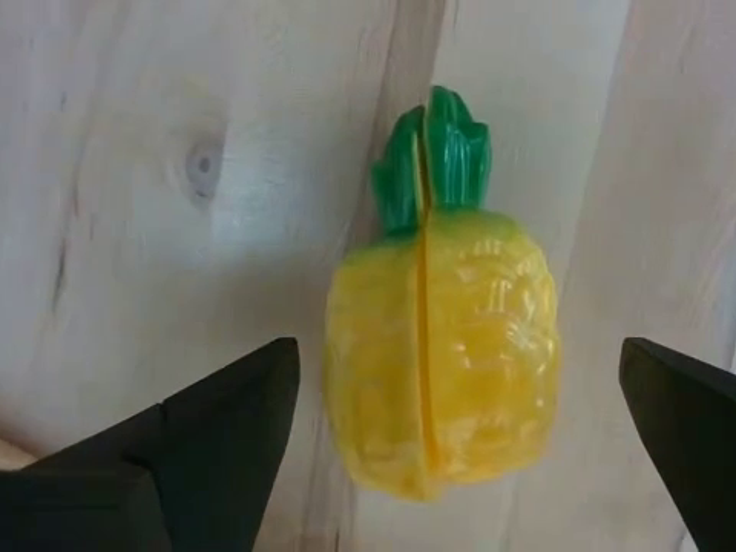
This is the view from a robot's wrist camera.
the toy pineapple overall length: 3.1 inches
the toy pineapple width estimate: 1.7 inches
